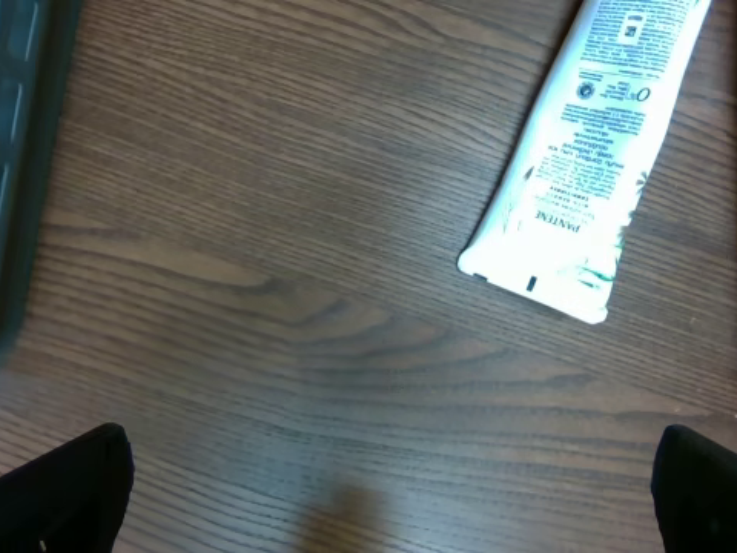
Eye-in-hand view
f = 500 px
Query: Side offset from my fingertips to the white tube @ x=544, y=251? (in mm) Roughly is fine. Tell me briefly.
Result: Estimate: 78 mm right.
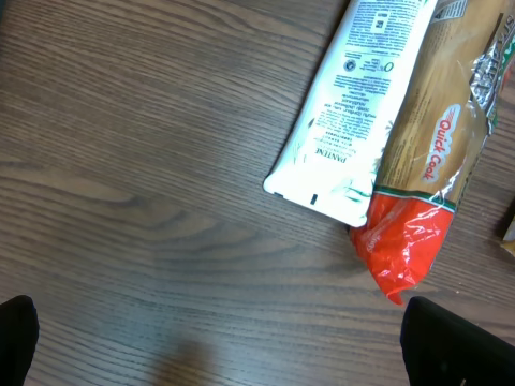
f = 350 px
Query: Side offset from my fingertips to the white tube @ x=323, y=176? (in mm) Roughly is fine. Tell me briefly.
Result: Estimate: 77 mm right.
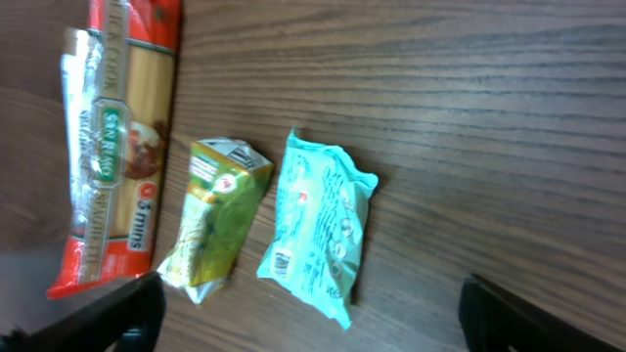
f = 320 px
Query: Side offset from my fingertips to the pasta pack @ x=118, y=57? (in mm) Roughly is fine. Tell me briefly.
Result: Estimate: 162 mm left.
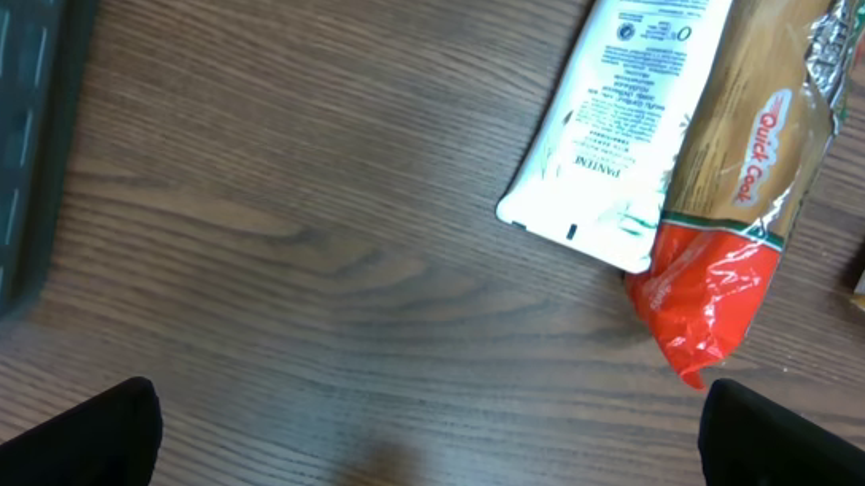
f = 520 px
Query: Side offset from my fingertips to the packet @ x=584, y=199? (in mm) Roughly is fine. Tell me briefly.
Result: Estimate: 77 mm right.
